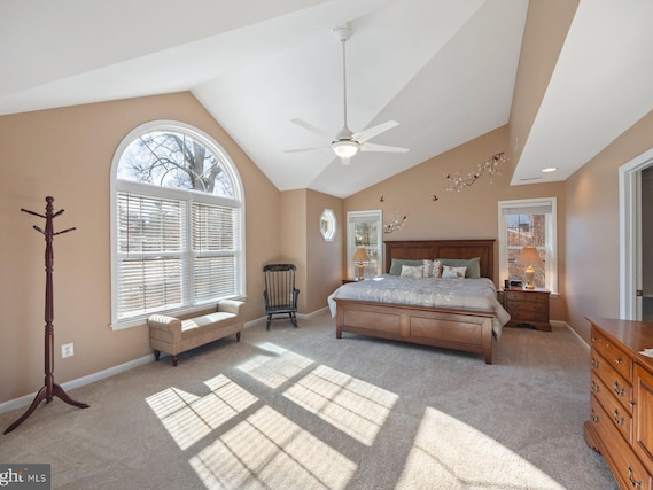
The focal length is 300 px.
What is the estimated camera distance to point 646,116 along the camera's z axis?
2372 millimetres

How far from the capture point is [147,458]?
1.97 metres

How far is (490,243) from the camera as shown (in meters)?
5.29

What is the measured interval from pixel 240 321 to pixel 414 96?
3.74 m

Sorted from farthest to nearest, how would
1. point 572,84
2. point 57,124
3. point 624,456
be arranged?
point 57,124 → point 572,84 → point 624,456

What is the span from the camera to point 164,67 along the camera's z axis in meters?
2.62

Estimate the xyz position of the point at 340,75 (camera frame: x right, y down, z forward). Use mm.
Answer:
(159, -1844, 3214)

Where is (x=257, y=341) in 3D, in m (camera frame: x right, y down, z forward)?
(-0.97, 1.38, 4.26)

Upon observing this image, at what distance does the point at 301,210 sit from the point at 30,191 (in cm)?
352

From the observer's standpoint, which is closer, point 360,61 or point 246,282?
point 360,61

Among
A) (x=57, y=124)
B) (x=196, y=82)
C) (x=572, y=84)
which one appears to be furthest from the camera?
(x=196, y=82)

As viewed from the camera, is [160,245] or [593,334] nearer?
[593,334]

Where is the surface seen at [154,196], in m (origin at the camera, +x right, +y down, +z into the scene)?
(-2.06, -0.58, 3.65)

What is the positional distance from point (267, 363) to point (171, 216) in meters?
2.21

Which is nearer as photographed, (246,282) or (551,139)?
(551,139)

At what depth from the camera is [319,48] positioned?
2.94 meters

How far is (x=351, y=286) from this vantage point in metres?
4.40

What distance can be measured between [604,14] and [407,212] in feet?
15.7

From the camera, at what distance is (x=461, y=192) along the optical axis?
5587mm

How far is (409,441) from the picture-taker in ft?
6.71

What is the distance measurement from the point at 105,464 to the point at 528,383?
349 centimetres

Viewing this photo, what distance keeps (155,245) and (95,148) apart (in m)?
1.17

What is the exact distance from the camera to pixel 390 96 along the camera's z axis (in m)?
3.47
